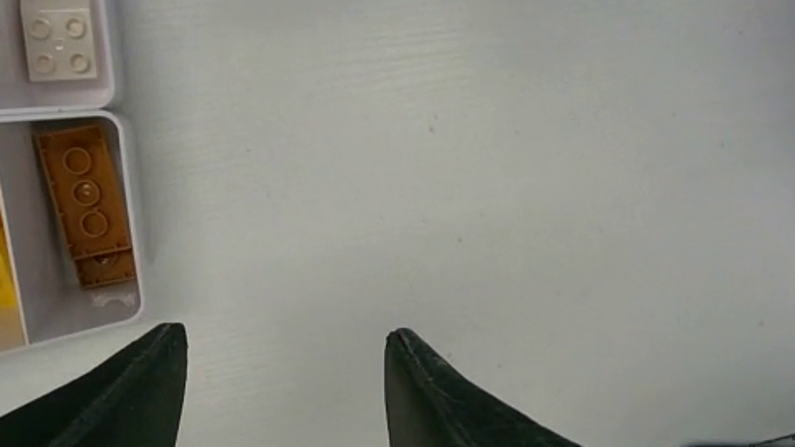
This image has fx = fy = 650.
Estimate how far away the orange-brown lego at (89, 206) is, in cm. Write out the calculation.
True span ≈ 8.1 cm
Edge pixels: (67, 129), (112, 282)
Span in pixels = √((112 − 67)² + (282 − 129)²) = 159 px
Distance = focal length × true span ÷ span in pixels = 650 × 8.1 ÷ 159 = 33.1 cm
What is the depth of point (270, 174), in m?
0.360
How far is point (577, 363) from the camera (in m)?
0.421
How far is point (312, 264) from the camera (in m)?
0.376
